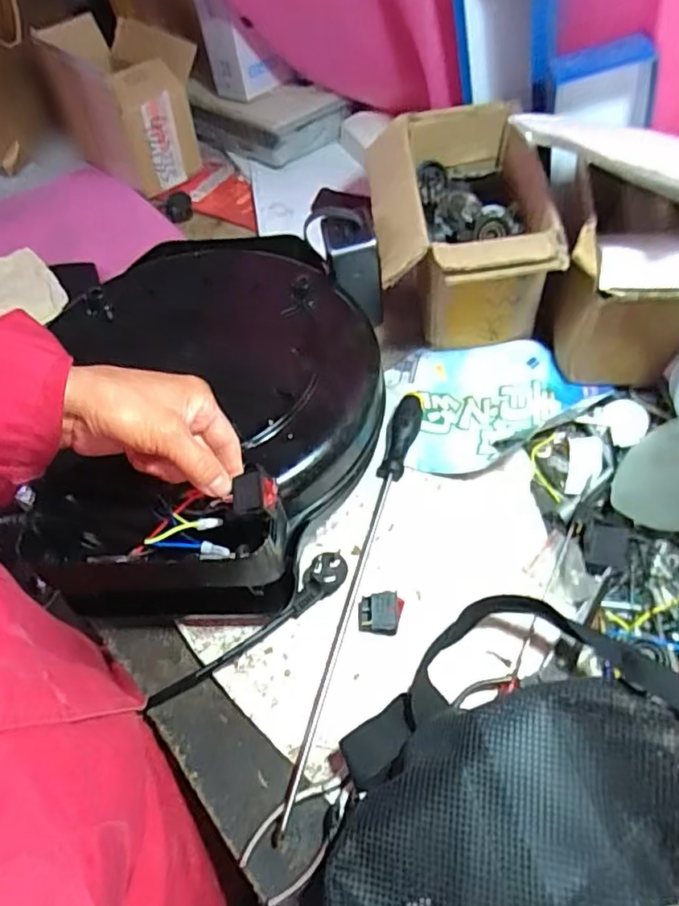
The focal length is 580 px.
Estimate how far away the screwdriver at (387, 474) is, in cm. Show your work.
Edges: (419, 398), (274, 836)
Actual span across the view ≈ 39.5 cm
Apparent span = sqrt((419 - 274)^2 + (836 - 398)^2) = 461 px
Depth = focal length * actual span / apparent span = 580 * 39.5 / 461 = 49.7 cm
